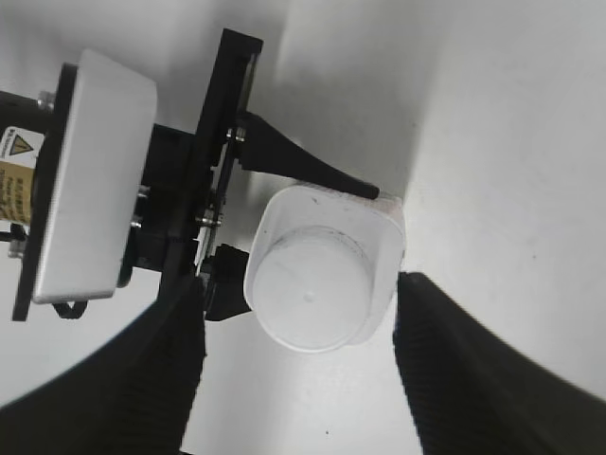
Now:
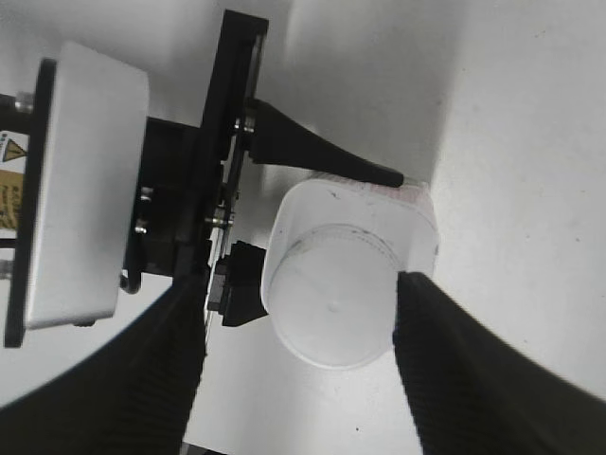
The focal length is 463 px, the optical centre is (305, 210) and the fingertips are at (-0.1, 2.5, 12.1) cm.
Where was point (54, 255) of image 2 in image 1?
[64, 239]
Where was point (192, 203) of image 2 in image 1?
[185, 203]
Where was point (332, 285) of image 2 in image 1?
[310, 276]
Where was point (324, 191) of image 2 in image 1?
[306, 196]
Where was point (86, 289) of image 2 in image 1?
[89, 271]
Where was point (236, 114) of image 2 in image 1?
[228, 124]
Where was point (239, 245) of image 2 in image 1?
[223, 247]
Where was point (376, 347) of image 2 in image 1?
[347, 333]
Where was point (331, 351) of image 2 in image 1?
[307, 335]
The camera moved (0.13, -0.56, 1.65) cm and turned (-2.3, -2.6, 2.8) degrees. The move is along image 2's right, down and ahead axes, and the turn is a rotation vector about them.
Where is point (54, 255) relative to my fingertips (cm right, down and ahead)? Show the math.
Same point in image 1: (64, 239)
Lens distortion: small
With the camera's turn undone = (64, 239) rotated by (2.3, 2.6, -2.8) degrees = (92, 231)
Parallax in x = 92 − 54 = 38 px
Pixels from centre = 92 − 305 = -213 px
Depth = (focal length × move right − pixels from centre × move ahead) ÷ parallax = (463 × 0.13 − (-213) × 1.65) ÷ 38 = (60.19 − (-351.45)) ÷ 38 = 411.64 ÷ 38 = 10.8 cm
Right of the camera = (x − centre x) × depth ÷ focal length = (54 − 305) × 10.8 ÷ 463 = -5.9 cm
Down from the camera = (y − centre y) × depth ÷ focal length = (255 − 210) × 10.8 ÷ 463 = 1.0 cm
Offset = (right, down, depth) − fingertips = (-5.9, 1.0, 10.8) − (-0.1, 2.5, 12.1) = (-5.8, -1.5, -1.3) cm
Is that point where the fingertips would close? no
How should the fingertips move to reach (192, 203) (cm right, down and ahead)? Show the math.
Same point in image 1: (185, 203)
Lens distortion: small
With the camera's turn undone = (185, 203) rotated by (2.3, 2.6, -2.8) degrees = (206, 190)
Parallax in x = 206 − 192 = 14 px
Pixels from centre = 206 − 305 = -99 px
Depth = (focal length × move right − pixels from centre × move ahead) ÷ parallax = (463 × 0.13 − (-99) × 1.65) ÷ 14 = (60.19 − (-163.35)) ÷ 14 = 223.54 ÷ 14 = 16.0 cm
Right of the camera = (x − centre x) × depth ÷ focal length = (192 − 305) × 16.0 ÷ 463 = -3.9 cm
Down from the camera = (y − centre y) × depth ÷ focal length = (203 − 210) × 16.0 ÷ 463 = -0.2 cm
Offset = (right, down, depth) − fingertips = (-3.9, -0.2, 16.0) − (-0.1, 2.5, 12.1) = (-3.8, -2.7, 3.9) cm
Is that point where the fingertips would close? no
